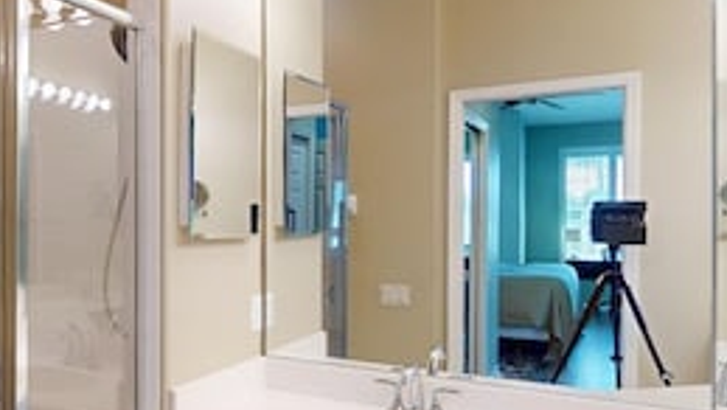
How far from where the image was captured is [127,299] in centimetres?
161

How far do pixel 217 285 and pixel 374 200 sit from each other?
0.56 metres

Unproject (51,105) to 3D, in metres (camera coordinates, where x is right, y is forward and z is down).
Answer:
(-0.78, 1.44, -0.25)

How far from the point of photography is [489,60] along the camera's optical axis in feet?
6.42

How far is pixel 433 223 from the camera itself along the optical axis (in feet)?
6.62

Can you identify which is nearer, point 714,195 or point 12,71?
point 12,71

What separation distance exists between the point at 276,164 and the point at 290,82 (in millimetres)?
273

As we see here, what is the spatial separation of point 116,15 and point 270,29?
2.12 feet

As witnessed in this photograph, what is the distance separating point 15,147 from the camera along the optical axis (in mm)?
1292

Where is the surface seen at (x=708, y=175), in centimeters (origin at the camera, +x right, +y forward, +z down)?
(76, 182, -7)

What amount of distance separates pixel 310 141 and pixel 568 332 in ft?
2.95

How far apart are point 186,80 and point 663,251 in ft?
4.19

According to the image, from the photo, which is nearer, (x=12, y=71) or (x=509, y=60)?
(x=12, y=71)

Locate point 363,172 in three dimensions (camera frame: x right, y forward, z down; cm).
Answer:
(-4, 205, -10)

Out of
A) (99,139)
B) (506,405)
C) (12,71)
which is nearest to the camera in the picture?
(12,71)

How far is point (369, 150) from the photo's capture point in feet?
6.72

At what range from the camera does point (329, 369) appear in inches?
79.1

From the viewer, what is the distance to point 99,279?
1.58 meters

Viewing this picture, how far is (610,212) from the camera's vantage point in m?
1.88

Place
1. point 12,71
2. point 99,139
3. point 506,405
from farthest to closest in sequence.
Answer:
point 506,405 → point 99,139 → point 12,71

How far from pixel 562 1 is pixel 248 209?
1.03 m

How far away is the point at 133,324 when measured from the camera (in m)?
1.61

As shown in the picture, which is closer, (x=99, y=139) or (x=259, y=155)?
(x=99, y=139)
